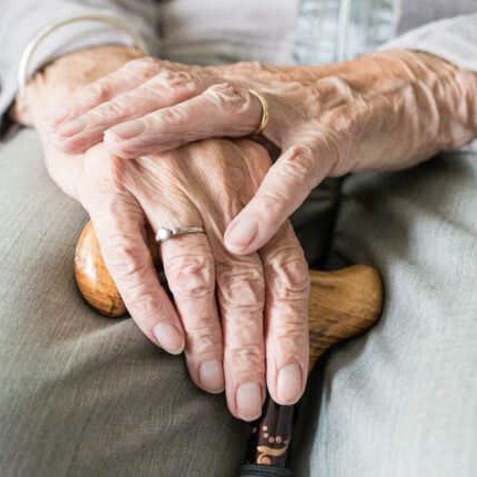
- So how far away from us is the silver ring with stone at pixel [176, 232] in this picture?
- The silver ring with stone at pixel [176, 232] sits about 29.7 cm away.
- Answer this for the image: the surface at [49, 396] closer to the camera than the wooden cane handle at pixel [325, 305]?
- yes
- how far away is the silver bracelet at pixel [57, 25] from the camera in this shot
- Maybe 39.8 cm.
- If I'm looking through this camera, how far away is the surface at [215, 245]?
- Its depth is about 30.3 cm.
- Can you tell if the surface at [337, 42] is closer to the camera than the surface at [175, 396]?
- no
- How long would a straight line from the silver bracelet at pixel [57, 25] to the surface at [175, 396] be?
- The distance is about 20.5 cm.
